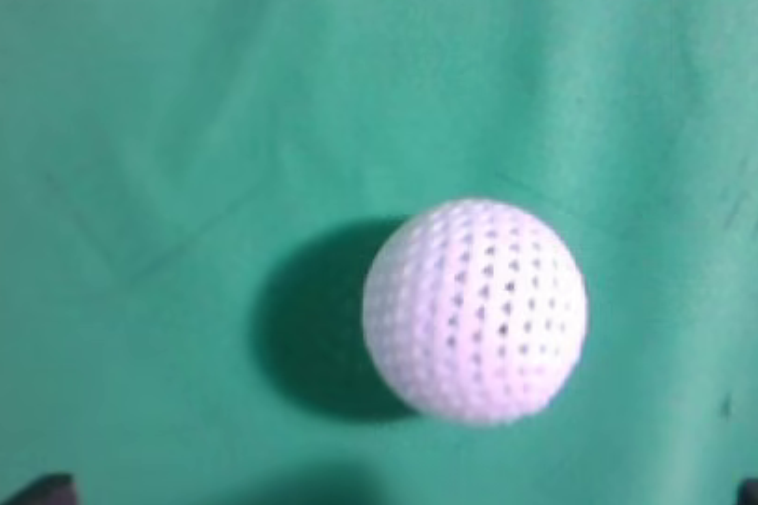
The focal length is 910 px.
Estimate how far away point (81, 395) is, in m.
0.194
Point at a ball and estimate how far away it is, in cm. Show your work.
Position in the image: (475, 312)
Endpoints: (364, 312), (587, 312)
Apparent size = 587 − 364 = 223 px
Actual size ≈ 3.8 cm
Distance = focal length × actual size ÷ apparent size = 910 × 3.8 ÷ 223 = 15.5 cm
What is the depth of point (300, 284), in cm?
19.0
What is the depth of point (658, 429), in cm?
19.3
